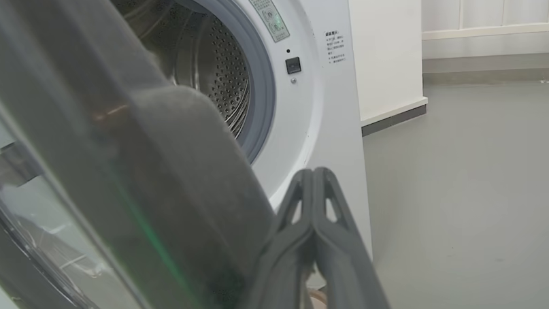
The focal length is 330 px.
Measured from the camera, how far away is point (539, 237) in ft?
2.178

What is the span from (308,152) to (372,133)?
2.691 feet

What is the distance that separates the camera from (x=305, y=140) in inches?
21.57

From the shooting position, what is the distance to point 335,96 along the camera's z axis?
517mm

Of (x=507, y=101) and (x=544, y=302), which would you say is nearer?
(x=544, y=302)

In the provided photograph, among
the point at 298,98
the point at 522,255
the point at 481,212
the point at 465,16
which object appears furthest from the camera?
the point at 465,16

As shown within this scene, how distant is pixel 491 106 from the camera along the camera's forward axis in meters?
1.272

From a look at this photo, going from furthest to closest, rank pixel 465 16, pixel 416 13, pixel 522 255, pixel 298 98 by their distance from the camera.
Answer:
pixel 465 16
pixel 416 13
pixel 522 255
pixel 298 98

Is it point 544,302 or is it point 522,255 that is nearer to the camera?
point 544,302

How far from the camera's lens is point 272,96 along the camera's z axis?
507 millimetres

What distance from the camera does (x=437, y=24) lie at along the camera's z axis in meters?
1.639

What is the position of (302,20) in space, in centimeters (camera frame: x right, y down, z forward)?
(3.9, -19.0, 47.3)

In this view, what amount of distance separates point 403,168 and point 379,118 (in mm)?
304

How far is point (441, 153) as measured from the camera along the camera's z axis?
1.053 metres

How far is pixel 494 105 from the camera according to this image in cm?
126.4

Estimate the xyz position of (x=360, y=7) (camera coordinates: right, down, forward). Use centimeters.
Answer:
(28.8, -49.8, 108.8)

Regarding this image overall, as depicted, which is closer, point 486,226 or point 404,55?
point 486,226

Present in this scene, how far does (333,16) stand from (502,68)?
4.806 feet

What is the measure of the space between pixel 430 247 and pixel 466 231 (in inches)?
4.02

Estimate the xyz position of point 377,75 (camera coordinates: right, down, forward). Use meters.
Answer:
(0.382, -0.299, 1.205)

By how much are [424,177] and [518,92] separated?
798 mm

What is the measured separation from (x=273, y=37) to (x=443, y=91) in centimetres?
132.5

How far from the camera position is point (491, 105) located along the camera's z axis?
127.2 cm
